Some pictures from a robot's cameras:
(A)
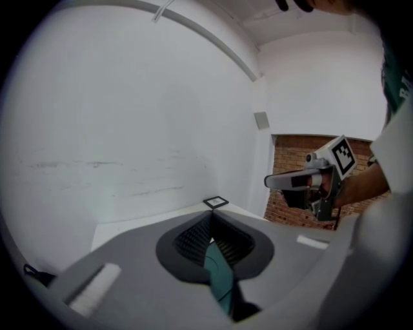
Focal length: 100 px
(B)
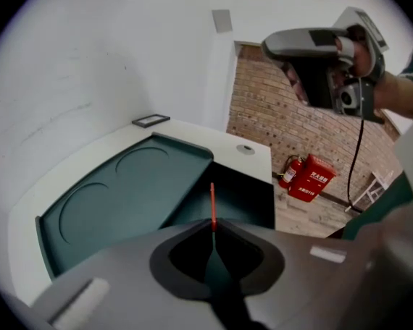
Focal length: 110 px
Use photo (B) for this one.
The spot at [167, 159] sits 15.9 centimeters from the camera.
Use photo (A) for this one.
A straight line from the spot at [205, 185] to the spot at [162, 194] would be 27.9 centimeters long.
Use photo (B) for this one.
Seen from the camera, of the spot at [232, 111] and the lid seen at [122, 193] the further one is the spot at [232, 111].
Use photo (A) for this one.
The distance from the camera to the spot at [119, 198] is 32.7 centimeters.
